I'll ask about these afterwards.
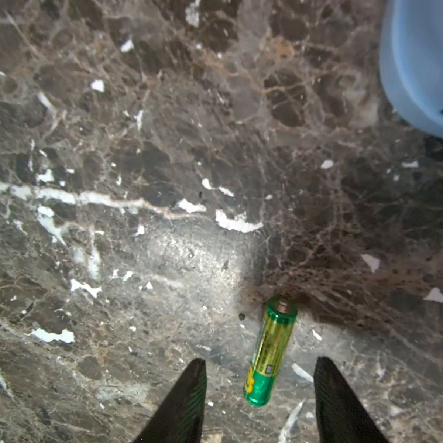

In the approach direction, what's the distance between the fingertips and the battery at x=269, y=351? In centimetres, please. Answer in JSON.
{"result_cm": 1.2}
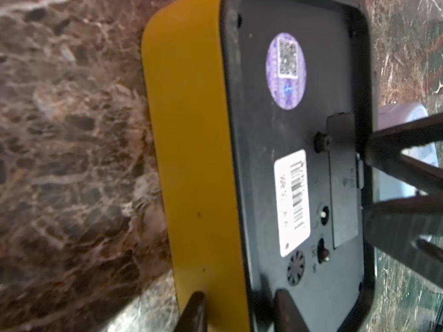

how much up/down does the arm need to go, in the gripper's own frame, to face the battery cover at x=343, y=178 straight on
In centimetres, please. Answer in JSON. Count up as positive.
{"up_cm": 1.8}
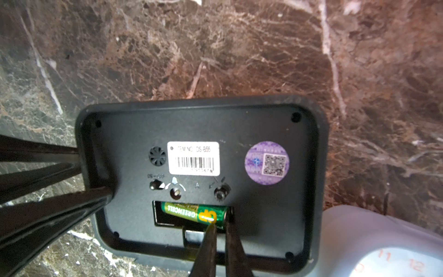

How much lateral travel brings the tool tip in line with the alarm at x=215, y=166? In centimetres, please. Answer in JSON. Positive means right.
{"right_cm": -0.3}
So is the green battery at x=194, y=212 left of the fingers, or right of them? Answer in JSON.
{"result": "left"}
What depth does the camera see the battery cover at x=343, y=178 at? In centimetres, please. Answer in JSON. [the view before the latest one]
{"result_cm": 12.6}
